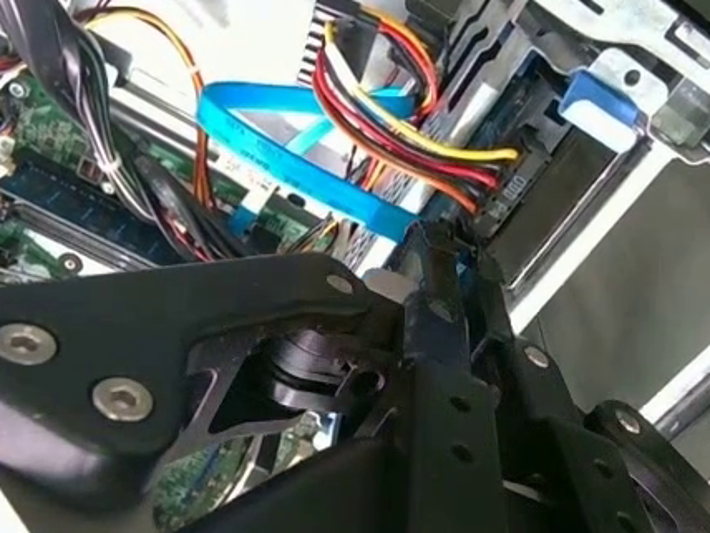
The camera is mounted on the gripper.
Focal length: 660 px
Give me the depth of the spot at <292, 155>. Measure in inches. Around 6.6 in.
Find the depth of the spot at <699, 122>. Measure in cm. Around 14.3 cm.
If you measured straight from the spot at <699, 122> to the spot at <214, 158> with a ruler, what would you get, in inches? Around 7.3 in.
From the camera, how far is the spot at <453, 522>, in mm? Around 68 mm.
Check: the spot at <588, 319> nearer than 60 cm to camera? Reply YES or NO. YES.
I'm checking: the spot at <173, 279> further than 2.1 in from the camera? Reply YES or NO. YES.
